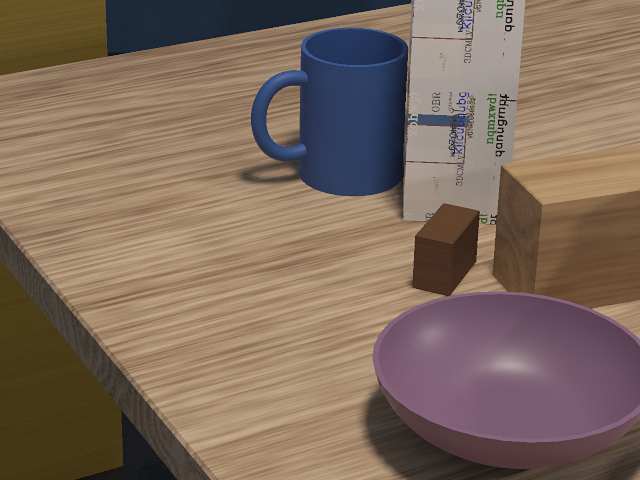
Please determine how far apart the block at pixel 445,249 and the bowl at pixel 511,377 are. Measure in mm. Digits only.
104
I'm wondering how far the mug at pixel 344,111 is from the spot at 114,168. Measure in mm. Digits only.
167
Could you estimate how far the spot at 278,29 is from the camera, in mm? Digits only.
1393
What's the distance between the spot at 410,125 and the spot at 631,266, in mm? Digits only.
166
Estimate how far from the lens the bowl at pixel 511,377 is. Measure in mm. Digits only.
925
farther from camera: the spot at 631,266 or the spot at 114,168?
spot at 114,168
